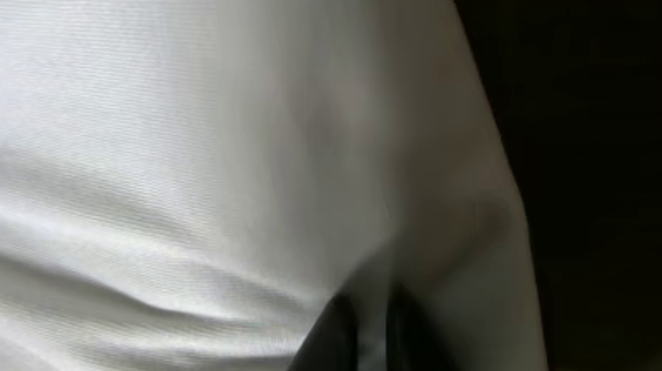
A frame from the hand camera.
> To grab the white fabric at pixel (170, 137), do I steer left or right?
left
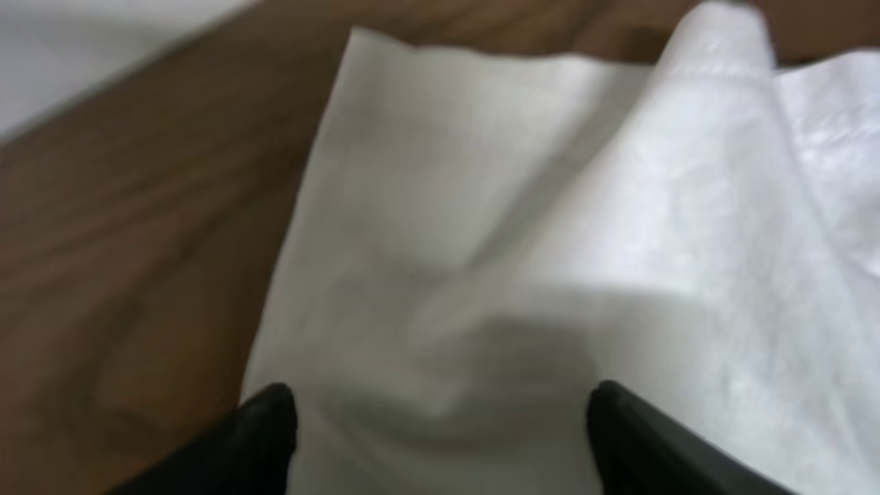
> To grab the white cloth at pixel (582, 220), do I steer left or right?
right
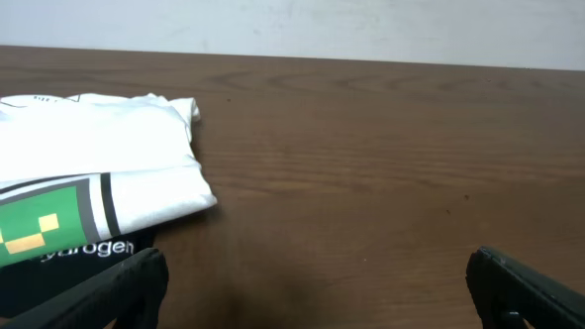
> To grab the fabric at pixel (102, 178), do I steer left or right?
left
